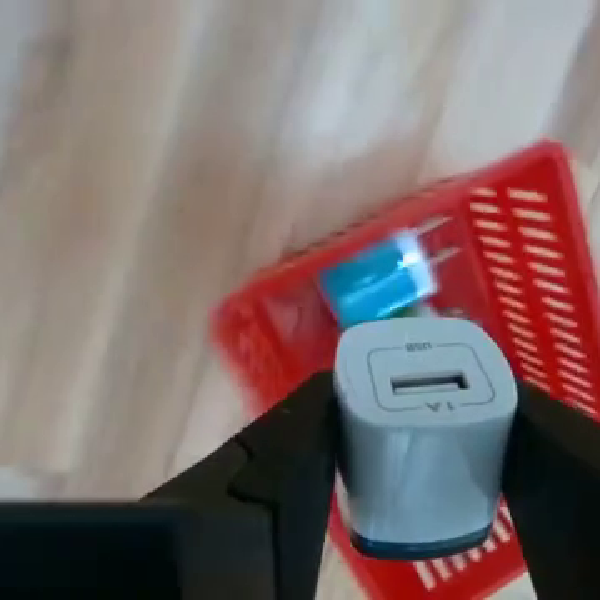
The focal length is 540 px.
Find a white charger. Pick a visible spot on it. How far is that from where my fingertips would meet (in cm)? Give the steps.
Where the fingertips would meet: pixel (414, 393), depth ≈ 10.9 cm
White charger: pixel (424, 380), depth ≈ 9.2 cm
Ahead = object depth - fingertip depth = 9.2 - 10.9 = -1.7 cm
Right of the fingertips ≈ 0.0 cm
Down from the fingertips ≈ -0.5 cm
Straight-line distance = √(ahead² + right² + down²) = √((-1.7)² + 0.0² + (-0.5)²) = 1.8 cm
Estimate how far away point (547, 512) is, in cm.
7.9
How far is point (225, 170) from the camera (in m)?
0.18
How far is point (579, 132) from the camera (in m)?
0.22
